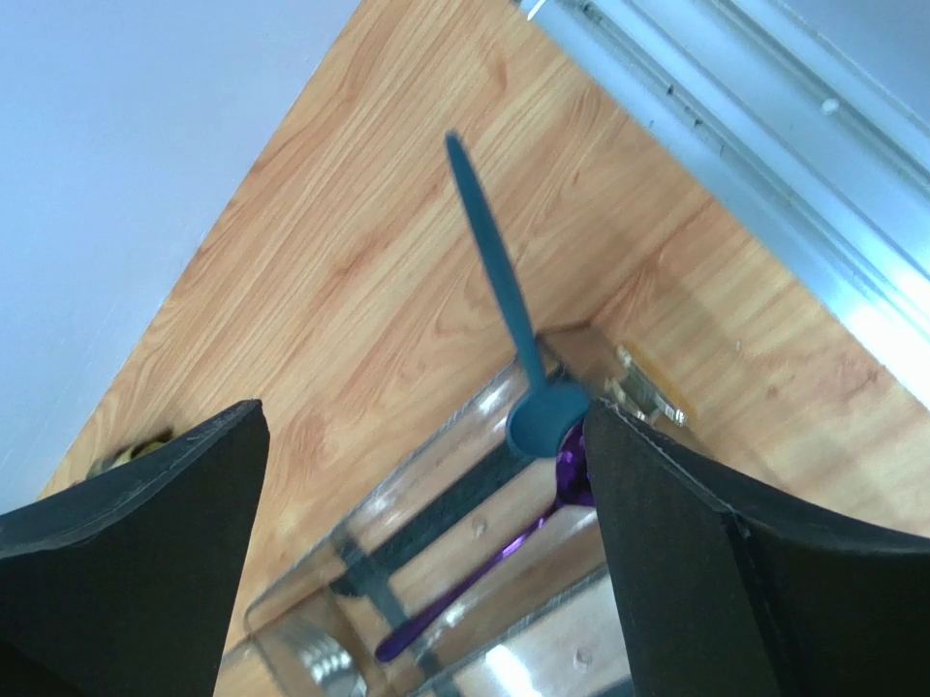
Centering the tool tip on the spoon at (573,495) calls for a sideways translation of 68mm right.
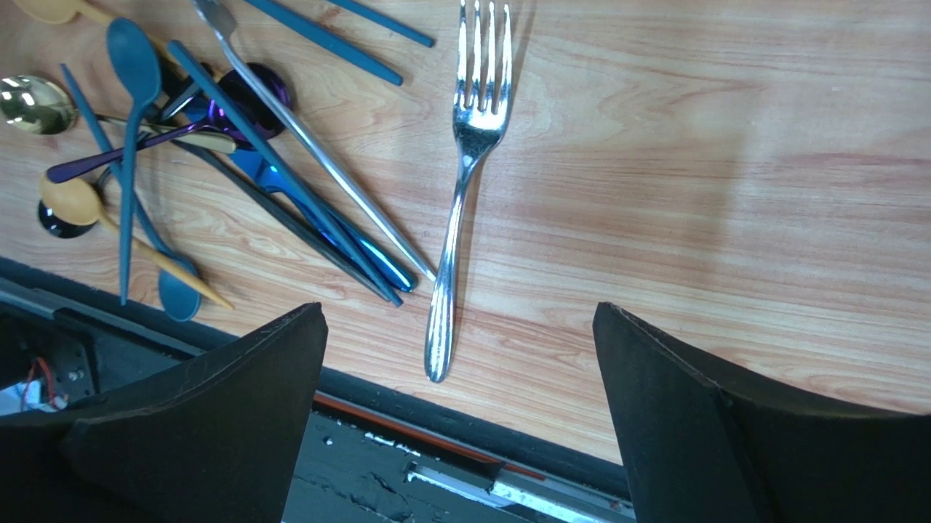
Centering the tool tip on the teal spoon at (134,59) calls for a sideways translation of 185mm left.
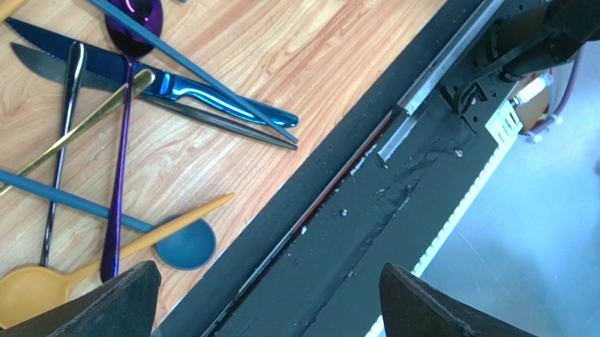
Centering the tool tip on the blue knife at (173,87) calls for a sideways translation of 73mm left.
